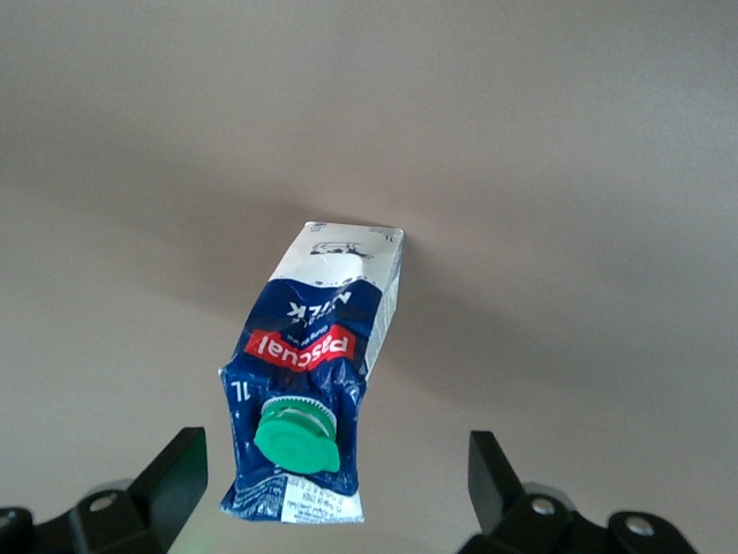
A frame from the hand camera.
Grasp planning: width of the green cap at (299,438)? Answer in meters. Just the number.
0.032
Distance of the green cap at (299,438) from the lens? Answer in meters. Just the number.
0.167
